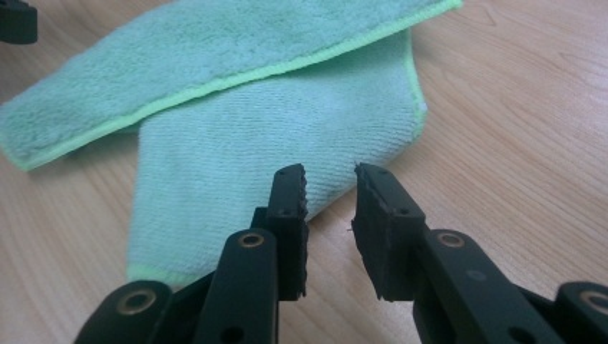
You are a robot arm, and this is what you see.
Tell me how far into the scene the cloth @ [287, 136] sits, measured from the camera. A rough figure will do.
Measured from the camera, the cloth @ [287, 136] is 6 inches away.
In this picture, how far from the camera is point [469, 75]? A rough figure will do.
The estimated depth of point [469, 75] from the camera is 7 inches.
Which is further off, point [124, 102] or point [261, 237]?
In this photo, of point [124, 102] and point [261, 237], the more distant one is point [124, 102].
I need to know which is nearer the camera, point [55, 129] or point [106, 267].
Measured from the camera, the closer of point [55, 129] and point [106, 267] is point [106, 267].
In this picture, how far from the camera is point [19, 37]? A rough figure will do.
From the lens, point [19, 37] is about 6 inches away.
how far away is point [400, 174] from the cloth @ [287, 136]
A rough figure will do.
A string stretched from the cloth @ [287, 136] to point [400, 174] would measure 2 inches.
